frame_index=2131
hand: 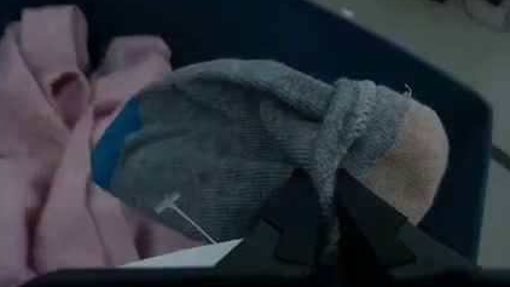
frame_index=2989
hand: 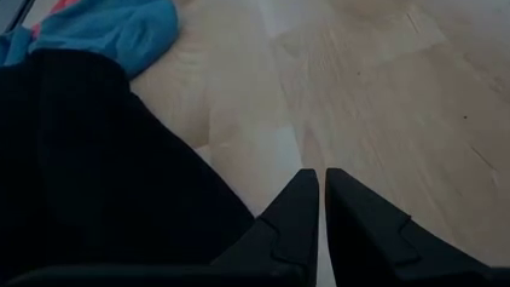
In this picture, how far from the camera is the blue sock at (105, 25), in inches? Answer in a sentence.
The camera is separated from the blue sock at (105, 25) by 11.4 in.
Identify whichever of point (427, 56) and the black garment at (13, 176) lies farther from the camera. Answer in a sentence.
Comparing how far point (427, 56) and the black garment at (13, 176) are from the camera, the farther is point (427, 56).
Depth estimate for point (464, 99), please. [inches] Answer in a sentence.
Looking through the camera, point (464, 99) is about 6.3 in away.
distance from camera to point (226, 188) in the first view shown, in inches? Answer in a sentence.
Point (226, 188) in the first view shown has a depth from the camera of 5.2 in.
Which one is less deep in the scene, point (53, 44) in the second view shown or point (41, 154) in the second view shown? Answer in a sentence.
Of point (41, 154) in the second view shown and point (53, 44) in the second view shown, the one nearer the lens is point (41, 154) in the second view shown.
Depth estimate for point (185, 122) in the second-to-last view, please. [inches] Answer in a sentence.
The camera's distance to point (185, 122) in the second-to-last view comes out to 5.7 in.
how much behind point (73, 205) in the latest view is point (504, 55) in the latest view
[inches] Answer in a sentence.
Relative to point (73, 205) in the latest view, point (504, 55) in the latest view is further back by 1.0 in.
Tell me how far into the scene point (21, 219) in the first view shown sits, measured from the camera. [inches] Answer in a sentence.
The camera sees point (21, 219) in the first view shown at a depth of 9.4 in.
